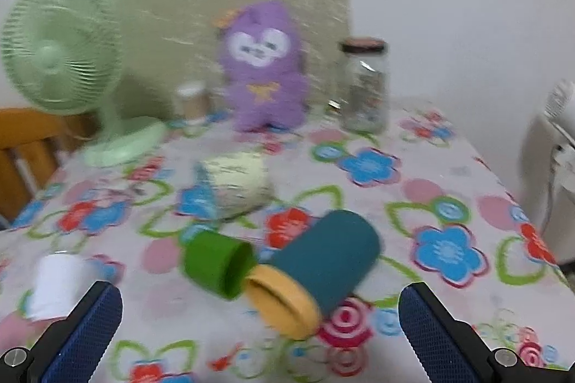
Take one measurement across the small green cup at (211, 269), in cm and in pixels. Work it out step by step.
True span ≈ 5.0 cm
Endpoints: (203, 288), (227, 235)
Apparent span = √((227 - 203)² + (288 - 235)²) = 58 px
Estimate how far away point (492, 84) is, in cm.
56.8
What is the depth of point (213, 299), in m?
0.29
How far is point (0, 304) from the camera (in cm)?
29.7
